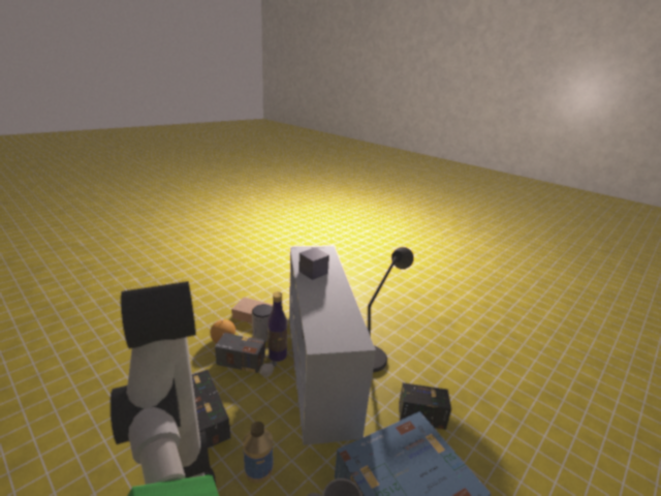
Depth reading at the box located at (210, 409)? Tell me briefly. Approximately 0.93 meters.
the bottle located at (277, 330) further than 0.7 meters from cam Yep
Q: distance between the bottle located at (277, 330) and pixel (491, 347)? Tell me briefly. Somewhere around 0.74 meters.
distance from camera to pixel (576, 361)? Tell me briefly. It's about 1.28 meters away.
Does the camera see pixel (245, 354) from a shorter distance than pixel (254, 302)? Yep
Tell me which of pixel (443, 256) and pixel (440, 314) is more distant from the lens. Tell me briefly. My answer is pixel (443, 256).
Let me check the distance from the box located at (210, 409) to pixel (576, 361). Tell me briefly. Around 1.18 meters, point to point.
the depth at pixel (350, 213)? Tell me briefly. Roughly 2.42 meters.
